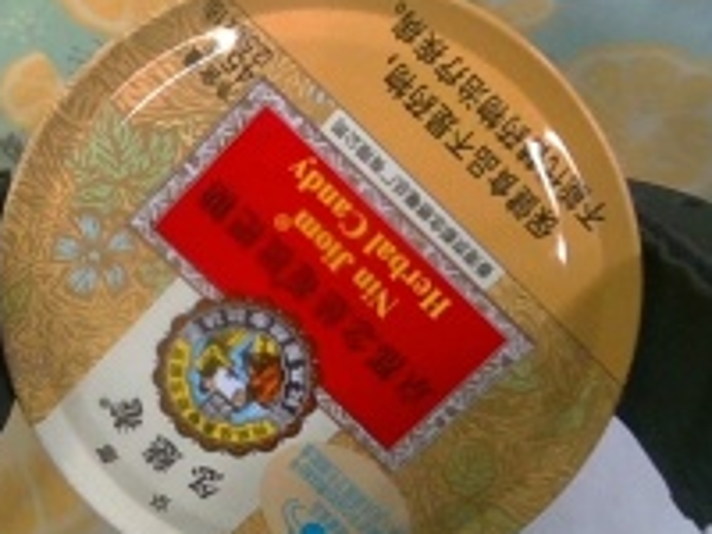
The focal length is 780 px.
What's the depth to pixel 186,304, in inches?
3.4 in.

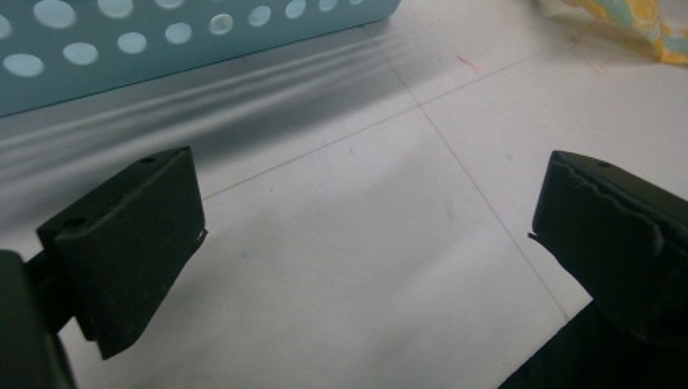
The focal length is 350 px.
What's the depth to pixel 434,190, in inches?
5.8 in.

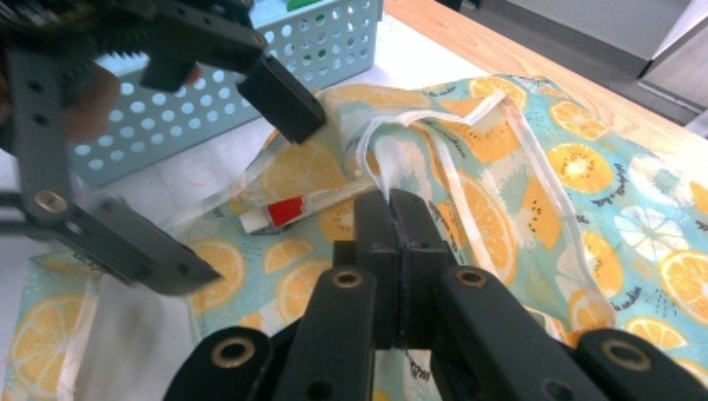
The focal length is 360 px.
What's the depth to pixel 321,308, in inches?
2.4 in.

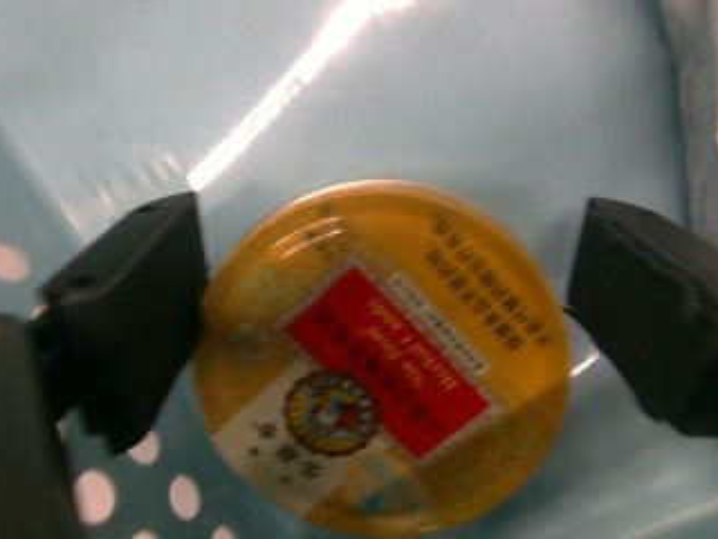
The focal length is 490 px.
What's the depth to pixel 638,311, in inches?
3.2 in.

